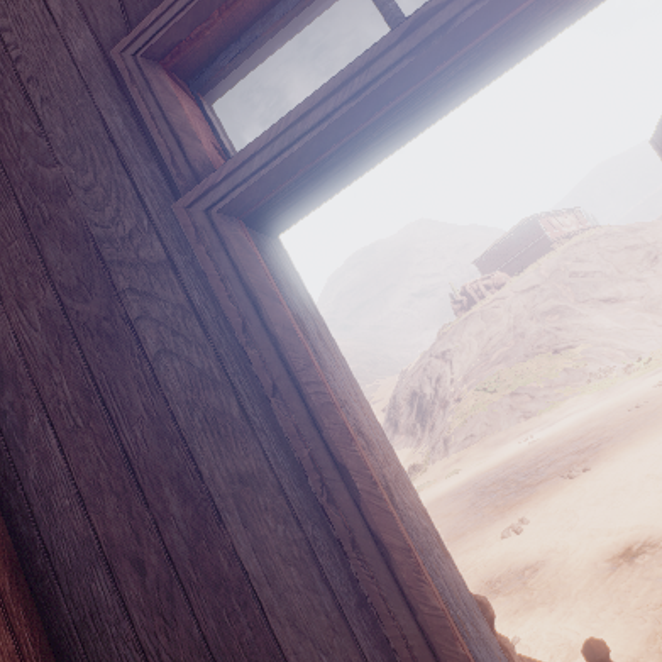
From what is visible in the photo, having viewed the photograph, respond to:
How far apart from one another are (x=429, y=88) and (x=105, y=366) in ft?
3.71

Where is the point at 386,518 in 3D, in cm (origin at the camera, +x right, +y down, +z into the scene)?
(12, 41, 116)

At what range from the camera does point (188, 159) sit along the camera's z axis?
1.41 m

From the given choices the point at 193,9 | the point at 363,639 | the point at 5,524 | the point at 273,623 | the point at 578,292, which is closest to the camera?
the point at 363,639

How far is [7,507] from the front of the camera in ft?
5.47

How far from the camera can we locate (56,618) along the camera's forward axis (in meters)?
1.58

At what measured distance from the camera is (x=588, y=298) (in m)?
31.3

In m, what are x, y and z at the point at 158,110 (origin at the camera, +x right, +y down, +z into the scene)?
(-0.46, -0.58, 1.45)

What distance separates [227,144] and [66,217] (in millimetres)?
532

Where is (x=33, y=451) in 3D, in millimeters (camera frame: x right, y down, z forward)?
(-899, 364, 1640)

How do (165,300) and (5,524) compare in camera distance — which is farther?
(5,524)

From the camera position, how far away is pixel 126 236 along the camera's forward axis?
1.55m

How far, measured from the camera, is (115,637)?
1.50 m

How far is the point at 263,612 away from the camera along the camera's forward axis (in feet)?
4.39

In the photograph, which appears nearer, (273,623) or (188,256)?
(273,623)

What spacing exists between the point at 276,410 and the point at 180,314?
42 cm

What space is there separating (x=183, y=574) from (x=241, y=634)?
0.21 metres

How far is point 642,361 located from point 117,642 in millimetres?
28057

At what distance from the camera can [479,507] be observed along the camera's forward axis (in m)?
13.3

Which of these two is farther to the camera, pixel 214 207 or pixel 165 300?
pixel 165 300

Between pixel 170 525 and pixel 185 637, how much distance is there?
291 millimetres

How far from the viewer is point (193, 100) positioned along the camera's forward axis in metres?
1.57

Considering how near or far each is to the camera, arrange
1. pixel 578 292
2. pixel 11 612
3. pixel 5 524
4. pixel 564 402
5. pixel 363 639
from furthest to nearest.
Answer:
pixel 578 292 > pixel 564 402 > pixel 5 524 > pixel 11 612 > pixel 363 639
